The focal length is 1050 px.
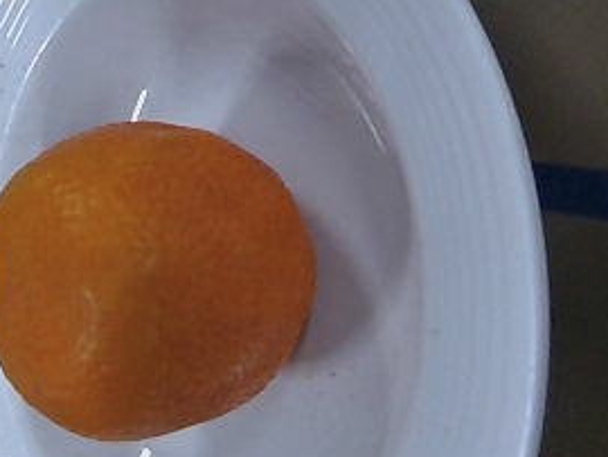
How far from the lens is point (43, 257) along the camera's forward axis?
22.0 cm

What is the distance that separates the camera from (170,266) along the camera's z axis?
0.705 ft

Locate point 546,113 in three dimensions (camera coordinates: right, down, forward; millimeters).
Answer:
(50, -24, 217)

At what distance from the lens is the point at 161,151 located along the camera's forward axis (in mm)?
230

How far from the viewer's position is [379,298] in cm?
24.4

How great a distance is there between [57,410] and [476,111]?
0.111 metres

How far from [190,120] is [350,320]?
73 millimetres

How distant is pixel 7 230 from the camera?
0.229 m

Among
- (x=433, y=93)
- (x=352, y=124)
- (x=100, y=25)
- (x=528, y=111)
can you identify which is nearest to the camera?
(x=433, y=93)

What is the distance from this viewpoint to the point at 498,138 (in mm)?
185

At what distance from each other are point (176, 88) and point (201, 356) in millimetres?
91

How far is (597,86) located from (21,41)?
172mm

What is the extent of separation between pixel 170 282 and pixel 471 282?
0.061 metres

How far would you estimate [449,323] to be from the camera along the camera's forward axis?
19.9 cm

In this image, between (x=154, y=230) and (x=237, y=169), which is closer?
(x=154, y=230)

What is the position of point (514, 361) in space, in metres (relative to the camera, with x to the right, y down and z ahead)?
(0.036, 0.023, 0.186)

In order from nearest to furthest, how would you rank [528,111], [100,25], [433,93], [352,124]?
[433,93] < [528,111] < [352,124] < [100,25]

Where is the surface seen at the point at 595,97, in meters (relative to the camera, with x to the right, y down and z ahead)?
(0.058, -0.026, 0.210)

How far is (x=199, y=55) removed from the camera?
0.274 metres

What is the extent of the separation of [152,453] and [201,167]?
100mm

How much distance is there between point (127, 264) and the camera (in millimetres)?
212

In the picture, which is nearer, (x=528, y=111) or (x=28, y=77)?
(x=528, y=111)

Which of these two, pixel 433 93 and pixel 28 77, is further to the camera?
pixel 28 77
